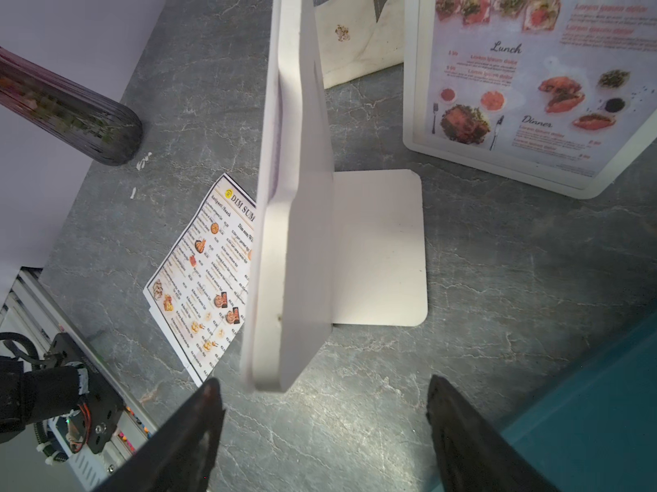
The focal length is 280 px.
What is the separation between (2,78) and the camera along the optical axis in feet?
1.10

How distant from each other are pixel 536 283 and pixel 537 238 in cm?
3.6

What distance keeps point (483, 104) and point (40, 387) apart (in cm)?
58.8

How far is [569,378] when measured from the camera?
218 mm

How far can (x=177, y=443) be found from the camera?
0.223ft

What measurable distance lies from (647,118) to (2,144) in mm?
794

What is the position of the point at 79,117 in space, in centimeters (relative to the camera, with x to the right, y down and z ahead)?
(-37.7, -18.1, 40.4)

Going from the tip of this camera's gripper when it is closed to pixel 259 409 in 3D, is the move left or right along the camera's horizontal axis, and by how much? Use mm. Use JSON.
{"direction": "left", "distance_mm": 75}

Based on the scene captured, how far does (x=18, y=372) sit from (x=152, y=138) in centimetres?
35.5

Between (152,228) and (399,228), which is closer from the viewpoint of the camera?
(399,228)

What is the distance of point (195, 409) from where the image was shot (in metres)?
0.08

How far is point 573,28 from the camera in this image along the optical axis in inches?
6.03

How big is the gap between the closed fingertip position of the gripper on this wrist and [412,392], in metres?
0.19

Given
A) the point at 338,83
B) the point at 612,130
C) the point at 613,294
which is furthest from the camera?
the point at 338,83

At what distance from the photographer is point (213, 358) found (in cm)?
33.9

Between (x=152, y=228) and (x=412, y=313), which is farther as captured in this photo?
(x=152, y=228)

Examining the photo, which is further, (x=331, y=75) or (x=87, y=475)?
(x=87, y=475)

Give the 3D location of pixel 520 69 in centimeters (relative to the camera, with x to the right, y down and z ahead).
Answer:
(12.7, -11.0, 18.2)

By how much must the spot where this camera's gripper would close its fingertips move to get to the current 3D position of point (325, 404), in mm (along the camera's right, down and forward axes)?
(-2, 100, 185)

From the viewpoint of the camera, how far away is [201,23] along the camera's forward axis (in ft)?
1.56

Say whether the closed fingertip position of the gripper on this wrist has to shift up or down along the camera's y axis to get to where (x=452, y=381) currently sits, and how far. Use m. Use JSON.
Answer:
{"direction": "down", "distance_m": 0.062}

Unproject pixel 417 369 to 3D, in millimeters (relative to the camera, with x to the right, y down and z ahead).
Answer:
(81, 105, 257)

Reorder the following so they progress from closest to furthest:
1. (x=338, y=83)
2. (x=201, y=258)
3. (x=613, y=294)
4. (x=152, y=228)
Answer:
(x=613, y=294), (x=338, y=83), (x=201, y=258), (x=152, y=228)

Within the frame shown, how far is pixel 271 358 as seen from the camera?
77 mm

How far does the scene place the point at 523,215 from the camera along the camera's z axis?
0.817 feet

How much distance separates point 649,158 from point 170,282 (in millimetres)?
523

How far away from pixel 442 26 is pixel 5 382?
559 millimetres
